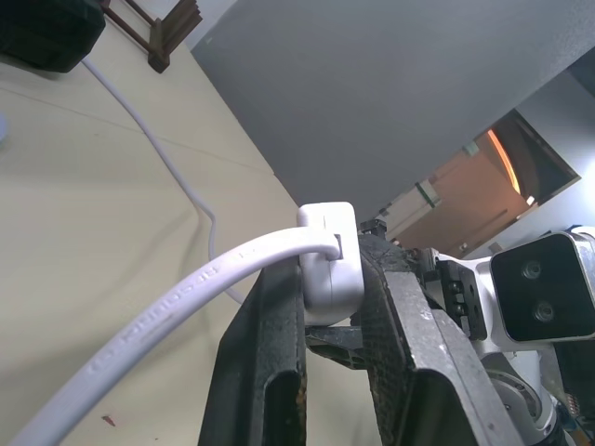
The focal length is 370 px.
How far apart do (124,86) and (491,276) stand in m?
0.398

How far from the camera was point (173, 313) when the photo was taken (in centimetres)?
6.2

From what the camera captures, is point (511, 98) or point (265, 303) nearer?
point (265, 303)

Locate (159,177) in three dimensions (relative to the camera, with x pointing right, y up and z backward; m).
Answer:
(-0.129, 0.045, -0.342)

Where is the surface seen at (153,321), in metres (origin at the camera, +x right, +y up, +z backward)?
(-0.024, -0.016, -0.061)

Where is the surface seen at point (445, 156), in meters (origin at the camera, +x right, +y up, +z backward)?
(0.322, 0.148, -0.794)

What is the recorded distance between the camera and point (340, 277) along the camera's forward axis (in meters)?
0.084

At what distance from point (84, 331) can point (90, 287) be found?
0.029 meters

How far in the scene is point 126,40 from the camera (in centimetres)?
49.1

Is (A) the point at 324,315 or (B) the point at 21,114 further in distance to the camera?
(B) the point at 21,114

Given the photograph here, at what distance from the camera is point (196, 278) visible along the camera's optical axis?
0.216ft

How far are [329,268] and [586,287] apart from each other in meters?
0.124

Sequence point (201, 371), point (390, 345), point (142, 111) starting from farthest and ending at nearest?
point (142, 111) > point (201, 371) > point (390, 345)

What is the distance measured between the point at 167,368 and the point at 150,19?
1.932ft

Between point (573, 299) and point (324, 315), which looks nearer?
point (324, 315)

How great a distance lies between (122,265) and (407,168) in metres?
0.690

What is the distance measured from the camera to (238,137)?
0.631 m

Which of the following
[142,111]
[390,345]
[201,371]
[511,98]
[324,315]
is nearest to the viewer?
[390,345]

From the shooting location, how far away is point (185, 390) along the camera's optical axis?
21.4 centimetres

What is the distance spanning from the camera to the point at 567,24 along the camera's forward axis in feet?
2.312

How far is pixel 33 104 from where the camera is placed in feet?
0.861

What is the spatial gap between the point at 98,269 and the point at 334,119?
0.683 meters

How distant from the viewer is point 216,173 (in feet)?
1.490
